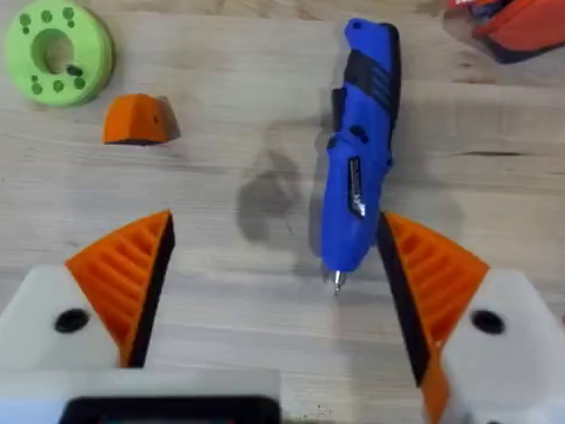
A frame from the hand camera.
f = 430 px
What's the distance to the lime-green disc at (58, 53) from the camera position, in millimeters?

About 375 mm.

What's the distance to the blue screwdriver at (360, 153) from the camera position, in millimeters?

About 339 mm.

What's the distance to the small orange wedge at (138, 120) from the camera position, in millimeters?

About 315 mm.

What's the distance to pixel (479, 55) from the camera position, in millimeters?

About 364 mm.

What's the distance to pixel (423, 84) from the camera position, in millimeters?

About 369 mm.

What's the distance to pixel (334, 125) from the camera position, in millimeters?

About 355 mm.

